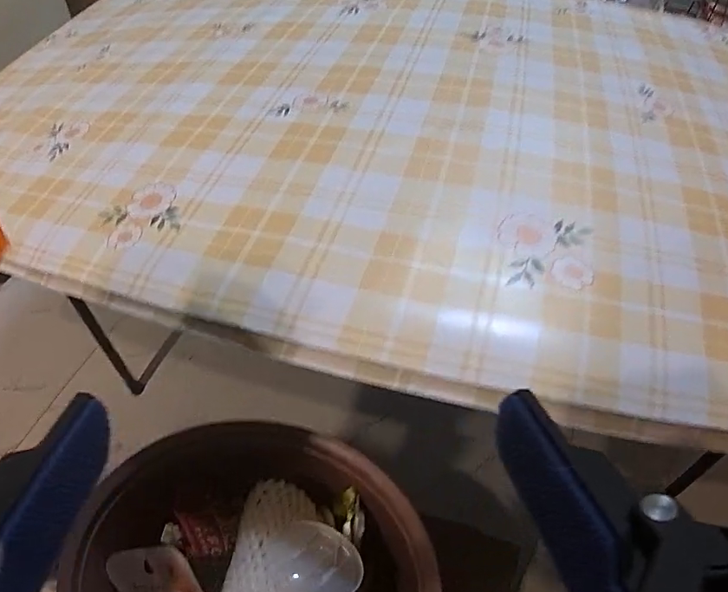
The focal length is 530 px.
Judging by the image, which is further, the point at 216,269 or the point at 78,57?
the point at 78,57

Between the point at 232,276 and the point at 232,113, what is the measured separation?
0.192 meters

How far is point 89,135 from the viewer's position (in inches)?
17.40

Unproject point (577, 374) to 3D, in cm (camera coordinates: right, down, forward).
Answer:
(11.3, 4.2, 26.4)

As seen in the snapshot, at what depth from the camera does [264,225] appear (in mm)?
346

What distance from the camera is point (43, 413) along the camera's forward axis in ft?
2.626

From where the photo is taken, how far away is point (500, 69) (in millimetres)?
457

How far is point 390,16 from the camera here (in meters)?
0.548

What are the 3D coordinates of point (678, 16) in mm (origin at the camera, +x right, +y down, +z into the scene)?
(437, -359, 554)

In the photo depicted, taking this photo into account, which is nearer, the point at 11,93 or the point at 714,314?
the point at 714,314

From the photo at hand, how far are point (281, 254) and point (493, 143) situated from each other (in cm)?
18.4

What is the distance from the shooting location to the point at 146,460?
355 millimetres

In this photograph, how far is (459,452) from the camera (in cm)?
74.7

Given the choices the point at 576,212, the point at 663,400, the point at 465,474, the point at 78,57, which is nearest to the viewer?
the point at 663,400

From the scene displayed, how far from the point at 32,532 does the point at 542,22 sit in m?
0.630

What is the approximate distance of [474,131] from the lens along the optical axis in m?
0.397

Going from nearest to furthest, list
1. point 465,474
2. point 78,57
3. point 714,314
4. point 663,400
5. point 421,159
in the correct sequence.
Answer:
point 663,400, point 714,314, point 421,159, point 78,57, point 465,474

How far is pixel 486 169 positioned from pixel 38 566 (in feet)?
1.170

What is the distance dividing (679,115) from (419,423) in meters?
0.551

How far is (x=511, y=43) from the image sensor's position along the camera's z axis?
1.617ft

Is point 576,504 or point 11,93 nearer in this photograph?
point 576,504

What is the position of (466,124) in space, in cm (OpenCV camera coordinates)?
(8.3, -13.4, 40.2)

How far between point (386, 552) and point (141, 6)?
78.7 centimetres
